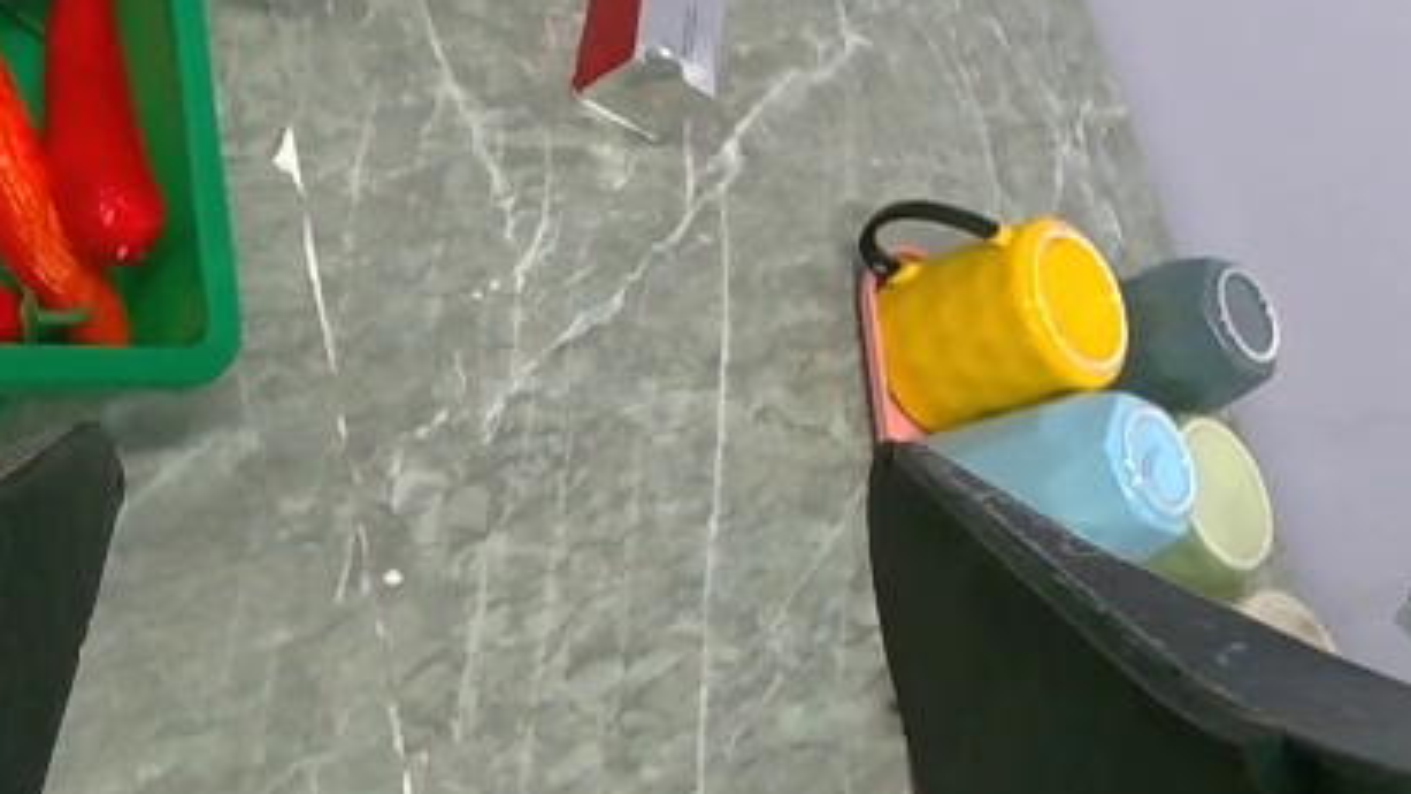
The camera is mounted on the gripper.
To slide the mug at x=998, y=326 toward the centre of the photo, which side of it should you push on, left or right?
Right.
Swinging the camera right or left: which one points it more at the dark handle?
Right.
Turn this picture through a half turn: is the dark handle then on the left or right of it?
Left.
